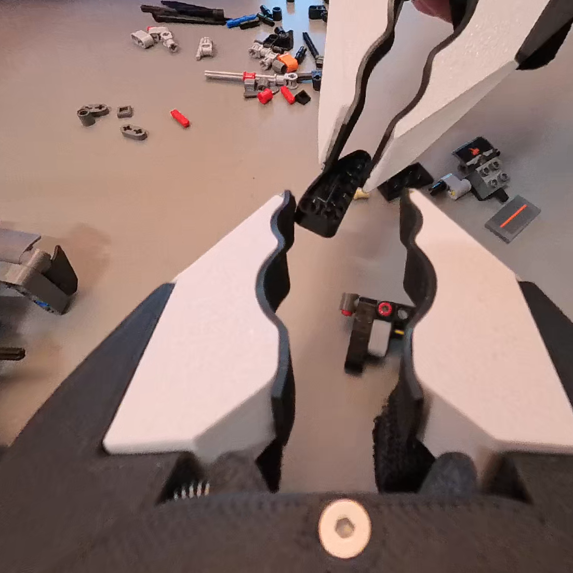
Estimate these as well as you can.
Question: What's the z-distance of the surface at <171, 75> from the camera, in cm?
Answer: Depth: 28.8 centimetres.

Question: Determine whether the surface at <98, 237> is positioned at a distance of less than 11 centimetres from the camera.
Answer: No.

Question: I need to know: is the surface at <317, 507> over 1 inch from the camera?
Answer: Yes.

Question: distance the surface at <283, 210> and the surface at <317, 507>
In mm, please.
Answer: It's about 82 millimetres.

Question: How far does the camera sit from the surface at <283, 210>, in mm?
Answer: The camera is 120 millimetres from the surface at <283, 210>.

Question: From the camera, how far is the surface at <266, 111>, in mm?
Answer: Around 266 millimetres.

